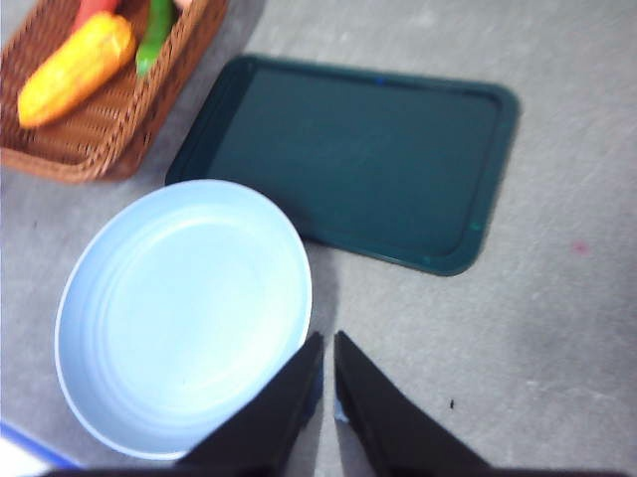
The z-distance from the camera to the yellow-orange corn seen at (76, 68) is 41.4 cm.
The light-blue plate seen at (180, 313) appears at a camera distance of 34.6 cm.
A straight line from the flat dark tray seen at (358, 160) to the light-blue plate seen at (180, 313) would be 18.4 cm long.
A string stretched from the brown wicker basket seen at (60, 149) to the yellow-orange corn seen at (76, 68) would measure 7.8 cm.
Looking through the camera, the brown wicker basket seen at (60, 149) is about 43.4 cm away.
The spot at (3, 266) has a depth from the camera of 40.6 cm.
